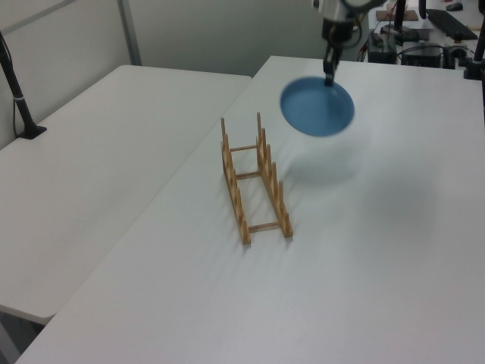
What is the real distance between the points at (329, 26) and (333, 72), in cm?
11.8
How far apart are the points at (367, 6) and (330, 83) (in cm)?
28.7
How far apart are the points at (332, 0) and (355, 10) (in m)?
0.12
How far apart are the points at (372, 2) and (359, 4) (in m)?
0.03
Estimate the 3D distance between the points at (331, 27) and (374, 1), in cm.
18.2
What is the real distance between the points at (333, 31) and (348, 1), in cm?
15.7
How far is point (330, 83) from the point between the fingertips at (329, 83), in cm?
2.0
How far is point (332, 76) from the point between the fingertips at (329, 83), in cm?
2.8
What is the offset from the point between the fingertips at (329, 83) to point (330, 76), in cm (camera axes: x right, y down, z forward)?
-0.3, -1.2, -2.8
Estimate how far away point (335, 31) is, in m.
1.12
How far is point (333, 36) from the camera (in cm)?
113.1
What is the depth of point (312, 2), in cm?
117.2
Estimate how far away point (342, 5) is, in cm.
107.8
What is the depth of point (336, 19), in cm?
110.0
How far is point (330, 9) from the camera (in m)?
1.09
